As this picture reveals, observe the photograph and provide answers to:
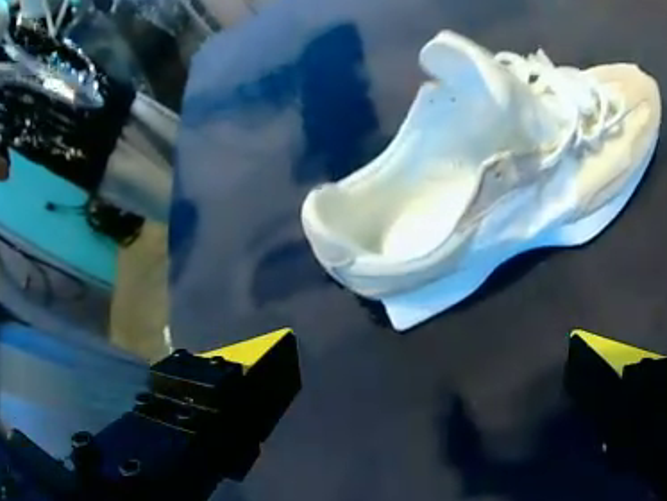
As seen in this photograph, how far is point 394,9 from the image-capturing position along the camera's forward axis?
18.69 inches

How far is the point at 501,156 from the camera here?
0.563ft

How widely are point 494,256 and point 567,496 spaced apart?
7.09 inches

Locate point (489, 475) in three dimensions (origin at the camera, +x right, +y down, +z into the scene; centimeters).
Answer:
(9.5, 16.2, 21.4)

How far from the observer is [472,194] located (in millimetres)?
180

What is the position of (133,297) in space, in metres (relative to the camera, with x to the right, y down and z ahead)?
(-1.237, 0.316, 2.058)

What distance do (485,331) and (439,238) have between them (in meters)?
0.10

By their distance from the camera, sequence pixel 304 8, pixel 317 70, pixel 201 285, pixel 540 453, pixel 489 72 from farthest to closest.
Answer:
pixel 304 8
pixel 317 70
pixel 201 285
pixel 540 453
pixel 489 72

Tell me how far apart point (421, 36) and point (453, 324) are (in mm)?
361

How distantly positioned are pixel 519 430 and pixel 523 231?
13.8cm

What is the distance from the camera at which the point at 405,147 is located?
0.801 ft

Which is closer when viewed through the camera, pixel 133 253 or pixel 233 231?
pixel 233 231

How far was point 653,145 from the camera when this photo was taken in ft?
0.63

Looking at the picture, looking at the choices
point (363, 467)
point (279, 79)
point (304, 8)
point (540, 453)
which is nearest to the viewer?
point (540, 453)

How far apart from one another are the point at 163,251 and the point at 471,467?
6.882ft

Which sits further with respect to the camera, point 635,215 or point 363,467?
point 363,467

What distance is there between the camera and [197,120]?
25.49 inches

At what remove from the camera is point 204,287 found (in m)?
0.44

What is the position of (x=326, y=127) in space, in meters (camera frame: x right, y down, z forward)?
(-0.012, -0.144, 0.433)

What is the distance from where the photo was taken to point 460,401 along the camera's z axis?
245 millimetres

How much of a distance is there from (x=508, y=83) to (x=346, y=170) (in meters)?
0.25

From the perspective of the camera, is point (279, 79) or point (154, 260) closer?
point (279, 79)

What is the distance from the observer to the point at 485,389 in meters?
0.24
